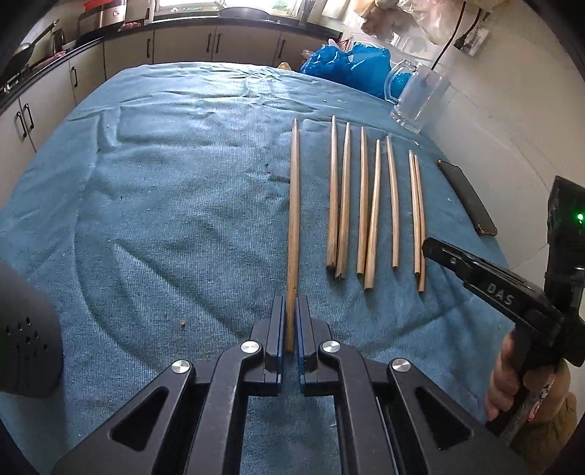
which of point (440, 274) and point (231, 252) does the camera see from farther away
Format: JSON Answer: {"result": "point (440, 274)"}
What's the depth of point (237, 349) in this frame? Use inches. Format: JSON Answer: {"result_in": 3.0}
Find how much deeper point (224, 78) is than point (283, 416) in this image. Use inches. Format: JSON Answer: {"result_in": 7.4}
What's the 3D distance point (328, 55) to point (231, 252)? Use inches. Format: JSON Answer: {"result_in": 29.9}
Are the camera and point (360, 113) separated by more than 30 inches? Format: JSON Answer: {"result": false}
How far off is point (224, 78) from point (440, 274)? Use inches. Format: JSON Answer: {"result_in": 16.0}
Camera distance of point (328, 55)? Use inches. Format: JSON Answer: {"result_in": 21.1}
